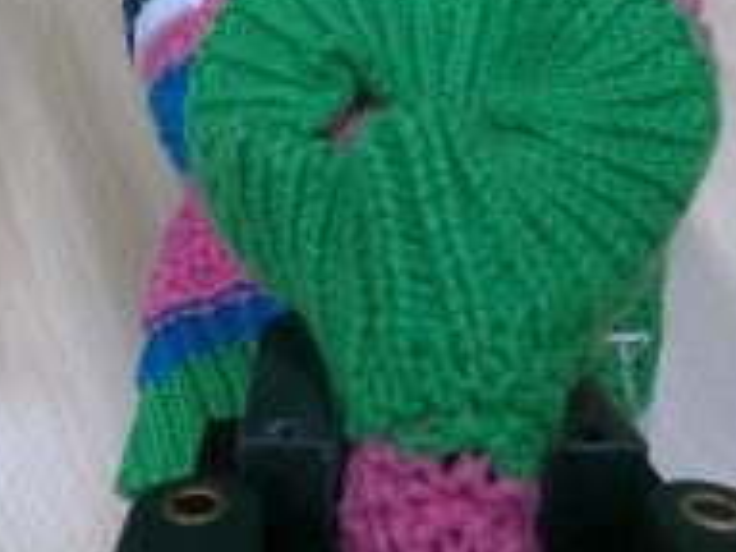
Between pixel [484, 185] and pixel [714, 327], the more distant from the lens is pixel [714, 327].
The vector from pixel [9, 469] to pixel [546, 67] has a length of 15.3 cm.
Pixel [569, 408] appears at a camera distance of 8.1 cm.
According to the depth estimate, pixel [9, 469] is 18.5 cm from the camera.
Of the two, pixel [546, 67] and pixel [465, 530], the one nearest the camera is pixel [465, 530].
